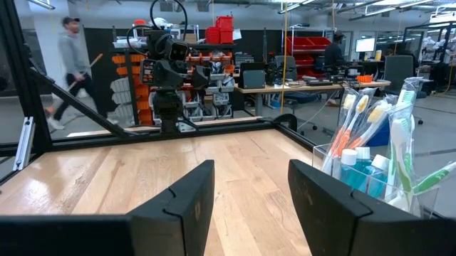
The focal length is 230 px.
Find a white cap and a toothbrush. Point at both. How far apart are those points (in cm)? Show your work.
White cap: at (349, 153), depth ≈ 36.9 cm
Toothbrush: at (377, 116), depth ≈ 35.8 cm
Gap in the image plane ≈ 7.0 cm
Depth gap = 36.9 - 35.8 = 1.1 cm
Distance = sqrt(gap in the image plane^2 + depth gap^2) = sqrt(7.0^2 + 1.1^2) = 7.1 cm
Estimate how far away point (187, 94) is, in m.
2.363
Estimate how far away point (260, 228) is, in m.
0.345
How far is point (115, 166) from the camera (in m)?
0.567
